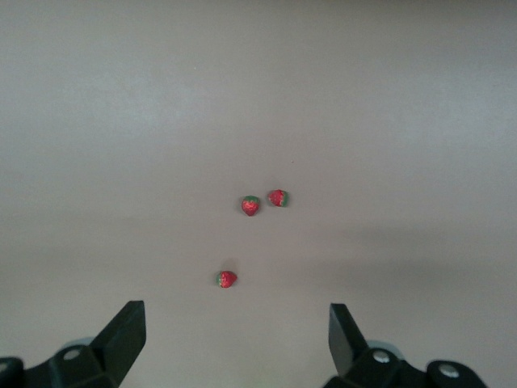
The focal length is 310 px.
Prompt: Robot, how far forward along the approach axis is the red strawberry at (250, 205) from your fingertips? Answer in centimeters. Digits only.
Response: 40.9

